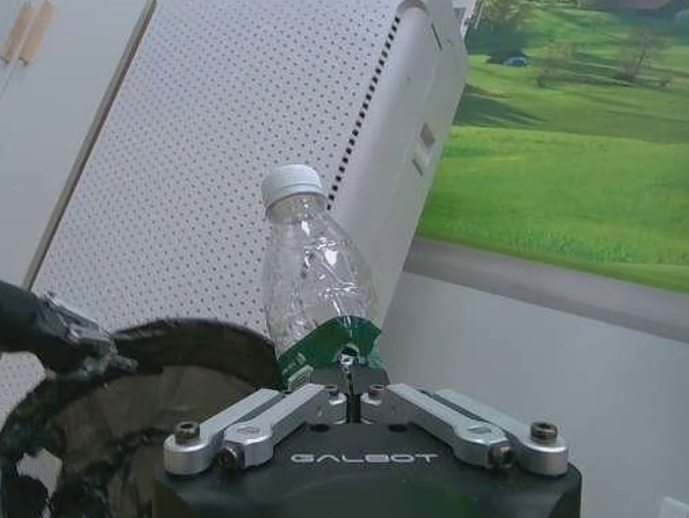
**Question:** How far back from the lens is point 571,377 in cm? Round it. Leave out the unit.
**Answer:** 99

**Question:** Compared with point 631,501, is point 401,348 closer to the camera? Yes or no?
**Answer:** no

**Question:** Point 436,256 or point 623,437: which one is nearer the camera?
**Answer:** point 623,437

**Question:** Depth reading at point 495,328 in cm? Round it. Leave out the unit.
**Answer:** 108

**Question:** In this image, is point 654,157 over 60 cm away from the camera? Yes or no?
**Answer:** yes

